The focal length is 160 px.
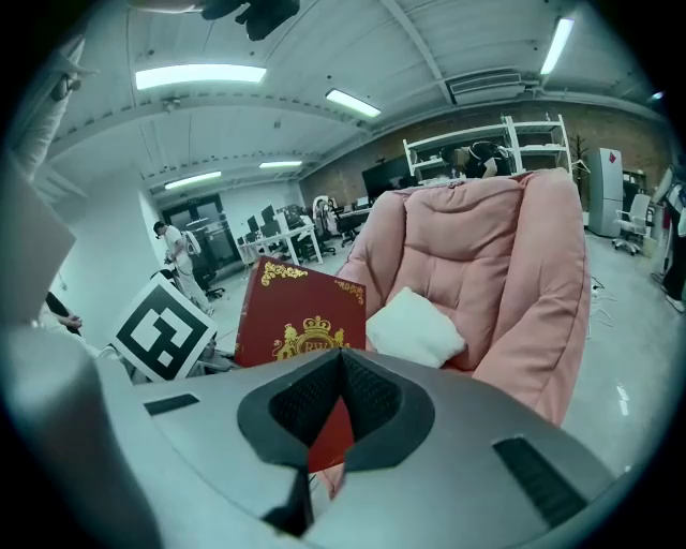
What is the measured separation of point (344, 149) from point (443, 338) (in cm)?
488.2

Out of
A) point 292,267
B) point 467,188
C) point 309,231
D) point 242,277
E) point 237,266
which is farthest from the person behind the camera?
point 237,266

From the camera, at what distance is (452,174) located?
2329 mm

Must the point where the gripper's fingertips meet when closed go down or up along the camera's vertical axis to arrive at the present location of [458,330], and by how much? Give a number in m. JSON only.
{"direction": "down", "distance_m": 0.089}

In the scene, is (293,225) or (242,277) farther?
(242,277)

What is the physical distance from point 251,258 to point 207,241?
4.488ft

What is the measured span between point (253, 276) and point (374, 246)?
45.0 cm

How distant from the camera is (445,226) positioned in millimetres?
411

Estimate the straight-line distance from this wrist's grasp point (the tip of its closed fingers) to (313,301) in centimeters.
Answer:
8.6

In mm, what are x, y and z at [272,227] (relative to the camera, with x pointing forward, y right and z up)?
(2471, -1146, 719)

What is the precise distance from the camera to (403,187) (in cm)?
222.1

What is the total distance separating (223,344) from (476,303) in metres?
1.867

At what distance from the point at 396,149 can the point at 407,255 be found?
3.894 m

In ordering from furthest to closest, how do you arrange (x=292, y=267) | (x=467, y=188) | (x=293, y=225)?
(x=293, y=225), (x=467, y=188), (x=292, y=267)

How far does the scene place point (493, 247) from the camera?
1.013 feet

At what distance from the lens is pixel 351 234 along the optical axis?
3977mm

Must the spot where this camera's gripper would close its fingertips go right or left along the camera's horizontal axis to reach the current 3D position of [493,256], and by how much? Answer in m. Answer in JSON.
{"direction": "right", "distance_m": 0.372}

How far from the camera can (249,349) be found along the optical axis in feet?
0.442

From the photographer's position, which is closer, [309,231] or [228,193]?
[309,231]

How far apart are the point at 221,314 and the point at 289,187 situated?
14.581 feet

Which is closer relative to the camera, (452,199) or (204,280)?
(452,199)

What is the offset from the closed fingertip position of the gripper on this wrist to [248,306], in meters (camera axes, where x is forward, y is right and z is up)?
(0.036, -0.085, 0.020)

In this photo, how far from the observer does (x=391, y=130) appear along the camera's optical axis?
2.913m

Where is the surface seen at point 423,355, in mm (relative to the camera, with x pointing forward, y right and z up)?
(321, 183, -189)

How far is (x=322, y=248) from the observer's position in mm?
3352

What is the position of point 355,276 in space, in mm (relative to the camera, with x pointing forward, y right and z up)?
(528, 40, -14)

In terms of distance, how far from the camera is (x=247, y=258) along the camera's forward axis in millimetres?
4284
